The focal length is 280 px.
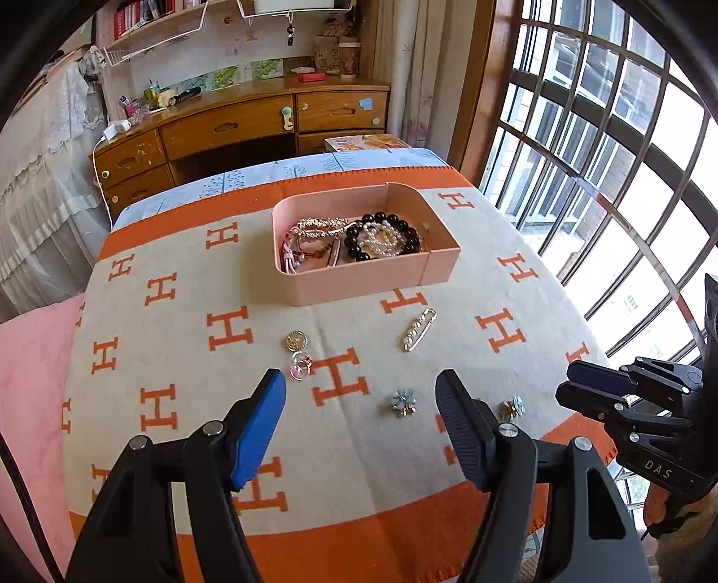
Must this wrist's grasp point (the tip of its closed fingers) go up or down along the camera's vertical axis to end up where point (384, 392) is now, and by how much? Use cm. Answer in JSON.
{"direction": "down", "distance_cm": 3.8}

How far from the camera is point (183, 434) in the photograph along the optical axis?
18.5cm

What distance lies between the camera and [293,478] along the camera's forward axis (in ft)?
0.575

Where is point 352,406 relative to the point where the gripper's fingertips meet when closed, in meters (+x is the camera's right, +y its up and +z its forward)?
(-0.003, -0.047, 0.083)

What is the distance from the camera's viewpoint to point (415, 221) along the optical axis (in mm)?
330

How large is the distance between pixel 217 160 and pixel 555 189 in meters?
1.686

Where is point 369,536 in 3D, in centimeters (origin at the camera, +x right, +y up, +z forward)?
(0.9, -17.1, 15.0)

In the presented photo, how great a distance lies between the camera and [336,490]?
0.172 metres

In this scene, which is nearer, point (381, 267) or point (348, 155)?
point (381, 267)

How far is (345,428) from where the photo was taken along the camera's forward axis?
0.664 feet

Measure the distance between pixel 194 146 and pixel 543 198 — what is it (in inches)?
68.20

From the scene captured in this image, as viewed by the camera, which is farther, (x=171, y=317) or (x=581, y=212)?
(x=581, y=212)

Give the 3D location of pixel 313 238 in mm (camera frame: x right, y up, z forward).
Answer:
(-49, 74, 300)

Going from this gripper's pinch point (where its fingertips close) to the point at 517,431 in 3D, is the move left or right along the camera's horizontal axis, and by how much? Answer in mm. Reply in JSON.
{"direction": "right", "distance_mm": 50}

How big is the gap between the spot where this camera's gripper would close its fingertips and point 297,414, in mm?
104

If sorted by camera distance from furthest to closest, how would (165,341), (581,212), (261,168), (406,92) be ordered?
(581,212) → (406,92) → (261,168) → (165,341)

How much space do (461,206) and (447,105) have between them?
2.139 ft

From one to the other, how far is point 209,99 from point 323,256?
100.3 cm

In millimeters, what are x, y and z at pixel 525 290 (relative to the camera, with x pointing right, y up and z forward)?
(207, 18, 295)

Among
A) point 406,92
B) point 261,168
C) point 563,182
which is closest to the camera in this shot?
point 261,168

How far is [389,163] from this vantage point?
1.515ft

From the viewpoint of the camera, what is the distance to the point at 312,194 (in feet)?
1.007

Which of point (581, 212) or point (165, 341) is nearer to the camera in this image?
point (165, 341)

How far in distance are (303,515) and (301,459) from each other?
46 mm

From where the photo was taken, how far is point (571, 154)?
1.515ft

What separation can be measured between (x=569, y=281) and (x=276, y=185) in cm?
73.9

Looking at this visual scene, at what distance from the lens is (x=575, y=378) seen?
0.155 m
